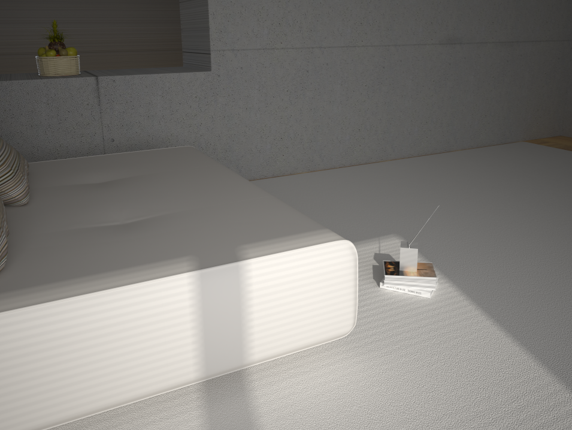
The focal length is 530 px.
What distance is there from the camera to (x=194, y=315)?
1.88 meters

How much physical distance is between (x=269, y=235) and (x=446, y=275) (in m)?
1.28

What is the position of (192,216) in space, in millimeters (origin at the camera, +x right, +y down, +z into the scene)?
(-423, 7, 2408)

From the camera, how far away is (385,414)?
1.95 meters

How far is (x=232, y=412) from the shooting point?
1971mm

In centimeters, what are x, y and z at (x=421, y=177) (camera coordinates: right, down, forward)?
(126, -35, 491)

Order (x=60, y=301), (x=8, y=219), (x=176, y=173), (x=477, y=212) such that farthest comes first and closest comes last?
(x=477, y=212), (x=176, y=173), (x=8, y=219), (x=60, y=301)

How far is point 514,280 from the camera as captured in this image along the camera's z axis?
291 centimetres

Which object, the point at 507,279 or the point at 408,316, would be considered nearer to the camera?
the point at 408,316

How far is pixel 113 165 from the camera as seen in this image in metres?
3.35

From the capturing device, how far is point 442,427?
1.89 metres

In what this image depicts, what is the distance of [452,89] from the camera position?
18.7 feet

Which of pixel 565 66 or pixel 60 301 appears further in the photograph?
pixel 565 66

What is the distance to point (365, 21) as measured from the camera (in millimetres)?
4971

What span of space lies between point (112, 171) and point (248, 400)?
178 centimetres

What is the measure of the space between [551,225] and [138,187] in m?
2.78

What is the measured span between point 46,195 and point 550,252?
2.92m

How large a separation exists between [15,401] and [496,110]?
5.77 metres

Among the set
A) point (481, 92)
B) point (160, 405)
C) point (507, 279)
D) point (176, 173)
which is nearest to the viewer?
point (160, 405)

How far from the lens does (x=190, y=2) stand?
183 inches

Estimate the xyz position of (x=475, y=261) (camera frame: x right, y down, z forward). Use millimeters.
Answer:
(1115, 269, 3157)

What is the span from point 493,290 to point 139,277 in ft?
6.14
